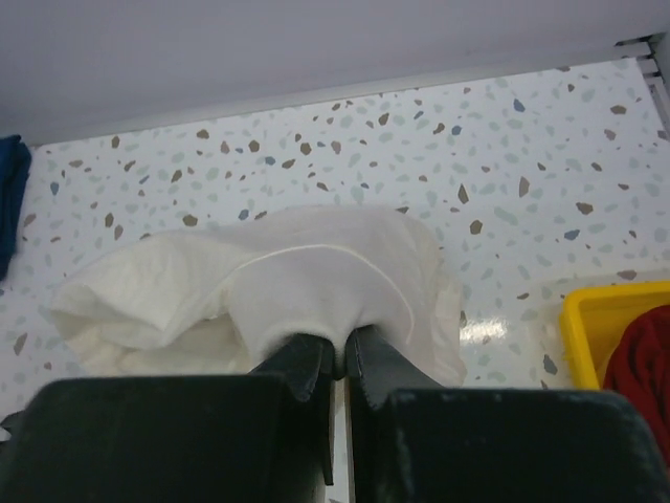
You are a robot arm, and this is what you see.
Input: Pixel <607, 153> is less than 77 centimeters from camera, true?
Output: Yes
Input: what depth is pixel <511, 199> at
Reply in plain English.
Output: About 50.1 centimeters from the camera.
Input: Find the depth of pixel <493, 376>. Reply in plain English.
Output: Approximately 44.3 centimeters.
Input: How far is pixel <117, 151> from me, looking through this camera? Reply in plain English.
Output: Roughly 57.1 centimeters.
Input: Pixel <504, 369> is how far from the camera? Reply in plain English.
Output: I'd say 44.5 centimeters.
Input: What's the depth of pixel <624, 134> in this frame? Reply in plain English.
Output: Estimated at 51.3 centimeters.
